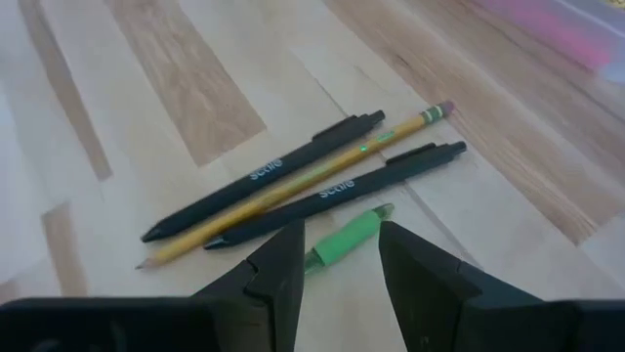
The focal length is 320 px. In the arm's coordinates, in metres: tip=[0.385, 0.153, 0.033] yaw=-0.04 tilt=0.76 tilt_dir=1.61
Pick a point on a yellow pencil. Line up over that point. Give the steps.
Yellow pencil: at (304, 181)
Going straight down, the gripper lands at: (342, 255)
Offset right in the image ≈ -0.020 m
Offset up in the image ≈ 0.039 m
Image right, in the arm's axes = (cos(yaw), sin(yaw)) = (cos(-0.04), sin(-0.04)) = (0.999, -0.040)
Image up, in the arm's axes = (-sin(yaw), cos(yaw)) = (0.040, 0.999)
Move = offset right × image right + offset up × image up = -0.020 × (0.999, -0.040) + 0.039 × (0.040, 0.999) = (-0.018, 0.040) m
Target = tip + move = (0.385, 0.153) + (-0.018, 0.040) = (0.367, 0.193) m
Distance to move = √((-0.018)² + 0.040²) = 0.044 m
Lined up already (within 0.02 m)? 0.044 ≥ 0.02, so no
